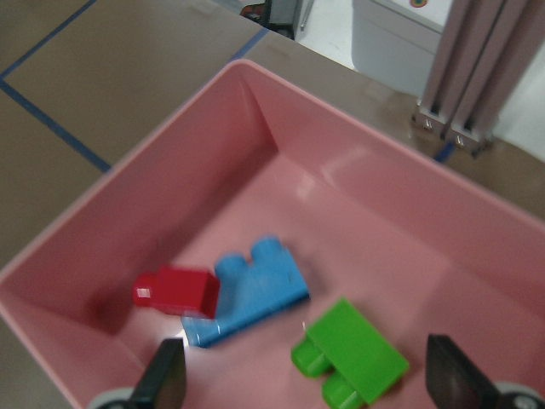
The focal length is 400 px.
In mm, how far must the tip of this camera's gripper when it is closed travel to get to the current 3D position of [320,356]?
122

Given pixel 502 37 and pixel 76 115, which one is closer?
pixel 502 37

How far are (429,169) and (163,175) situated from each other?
19.5 centimetres

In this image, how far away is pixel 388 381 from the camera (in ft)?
0.841

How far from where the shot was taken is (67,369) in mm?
238

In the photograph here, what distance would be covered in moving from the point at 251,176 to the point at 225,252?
0.251 feet

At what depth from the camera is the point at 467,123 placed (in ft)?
1.069

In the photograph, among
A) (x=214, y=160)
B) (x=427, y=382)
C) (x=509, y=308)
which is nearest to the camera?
(x=427, y=382)

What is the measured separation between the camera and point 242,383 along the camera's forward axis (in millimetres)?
303

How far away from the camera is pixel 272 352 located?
0.309m

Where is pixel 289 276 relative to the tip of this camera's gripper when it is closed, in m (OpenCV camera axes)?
(-0.001, -0.004, 0.135)

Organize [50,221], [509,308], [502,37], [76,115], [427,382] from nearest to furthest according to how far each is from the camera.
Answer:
1. [427,382]
2. [502,37]
3. [509,308]
4. [50,221]
5. [76,115]

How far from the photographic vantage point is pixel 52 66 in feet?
1.583

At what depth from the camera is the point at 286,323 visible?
0.316 metres

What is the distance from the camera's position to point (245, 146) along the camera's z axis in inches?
14.93

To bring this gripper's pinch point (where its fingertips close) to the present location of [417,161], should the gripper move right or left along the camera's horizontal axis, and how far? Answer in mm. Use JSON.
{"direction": "right", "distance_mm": 77}

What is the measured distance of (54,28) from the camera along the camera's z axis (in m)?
0.514

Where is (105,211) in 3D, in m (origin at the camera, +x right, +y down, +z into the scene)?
(-0.122, 0.005, 0.285)

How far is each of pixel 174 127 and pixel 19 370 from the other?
0.812 ft

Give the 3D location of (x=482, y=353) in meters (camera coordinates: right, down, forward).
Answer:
(0.151, 0.108, 0.286)

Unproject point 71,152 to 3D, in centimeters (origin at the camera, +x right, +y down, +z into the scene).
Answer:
(-21.7, -5.5, 42.2)

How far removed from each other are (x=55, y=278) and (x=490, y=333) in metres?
0.318

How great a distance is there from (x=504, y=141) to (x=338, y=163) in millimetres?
156

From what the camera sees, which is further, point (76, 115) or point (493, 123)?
point (76, 115)

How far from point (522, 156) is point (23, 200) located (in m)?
0.478

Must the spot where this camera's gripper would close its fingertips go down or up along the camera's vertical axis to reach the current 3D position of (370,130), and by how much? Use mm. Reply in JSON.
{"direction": "up", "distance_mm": 106}

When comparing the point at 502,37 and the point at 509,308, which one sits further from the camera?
the point at 509,308
